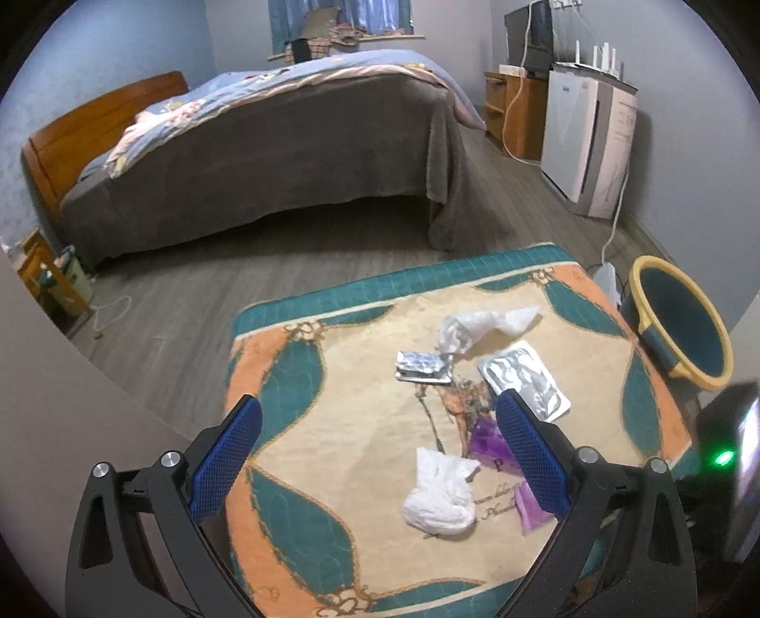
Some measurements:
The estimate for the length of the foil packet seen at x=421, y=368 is 0.058 meters.
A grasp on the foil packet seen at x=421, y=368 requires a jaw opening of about 0.032 meters.
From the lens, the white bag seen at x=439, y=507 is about 0.192 meters away.
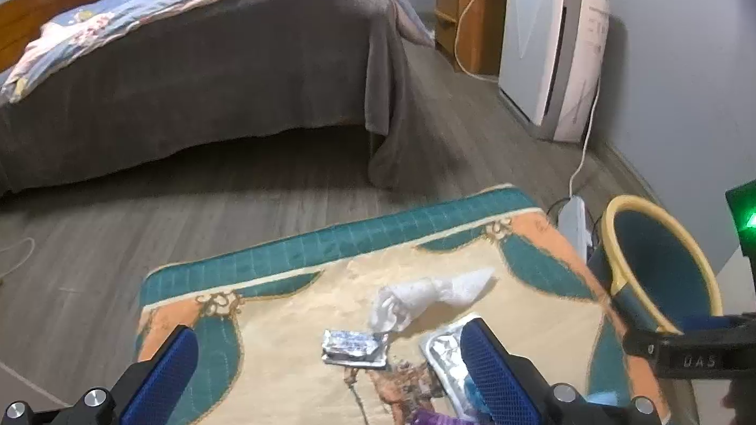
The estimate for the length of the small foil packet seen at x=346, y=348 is 0.057 meters.
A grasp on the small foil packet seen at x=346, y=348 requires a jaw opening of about 0.031 meters.
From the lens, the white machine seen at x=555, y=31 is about 0.682 meters away.
